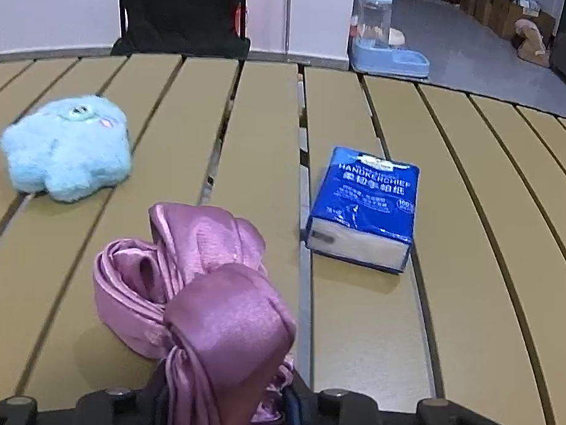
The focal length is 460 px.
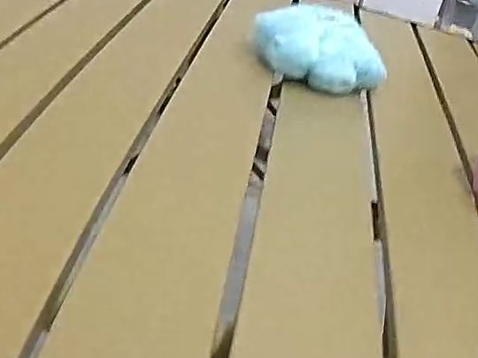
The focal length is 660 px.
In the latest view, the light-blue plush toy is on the right.
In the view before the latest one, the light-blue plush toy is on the left.
